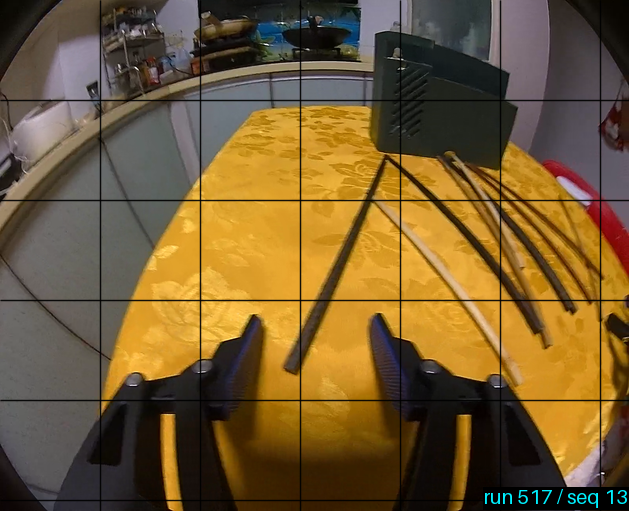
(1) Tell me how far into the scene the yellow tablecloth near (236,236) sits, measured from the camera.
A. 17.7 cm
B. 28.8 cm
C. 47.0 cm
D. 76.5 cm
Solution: A
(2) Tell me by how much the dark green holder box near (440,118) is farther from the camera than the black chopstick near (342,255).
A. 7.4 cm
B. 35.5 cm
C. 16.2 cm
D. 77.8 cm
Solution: A
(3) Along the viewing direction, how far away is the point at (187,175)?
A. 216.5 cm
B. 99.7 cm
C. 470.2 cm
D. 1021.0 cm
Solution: B
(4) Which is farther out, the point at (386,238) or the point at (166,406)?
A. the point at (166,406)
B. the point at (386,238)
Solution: B
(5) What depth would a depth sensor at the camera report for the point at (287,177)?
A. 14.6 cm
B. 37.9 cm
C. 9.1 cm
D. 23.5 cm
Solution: D
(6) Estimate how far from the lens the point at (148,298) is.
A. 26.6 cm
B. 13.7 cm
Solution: B
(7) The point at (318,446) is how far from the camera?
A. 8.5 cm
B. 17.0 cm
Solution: A
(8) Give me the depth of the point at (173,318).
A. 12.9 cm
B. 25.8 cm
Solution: A
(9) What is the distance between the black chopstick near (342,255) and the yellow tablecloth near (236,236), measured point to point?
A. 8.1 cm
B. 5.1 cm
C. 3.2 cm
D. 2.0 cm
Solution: A
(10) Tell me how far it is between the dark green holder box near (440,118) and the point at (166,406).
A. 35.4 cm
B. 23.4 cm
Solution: A
